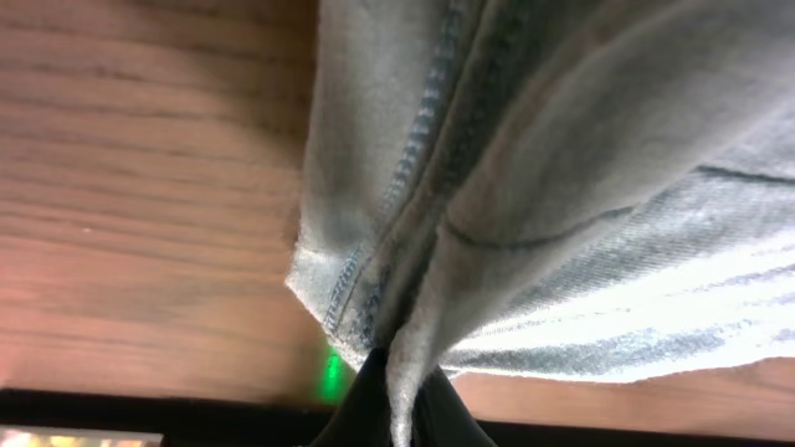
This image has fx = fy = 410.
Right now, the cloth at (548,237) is 2in from the gripper tips.
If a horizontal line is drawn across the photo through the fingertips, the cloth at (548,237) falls above it.
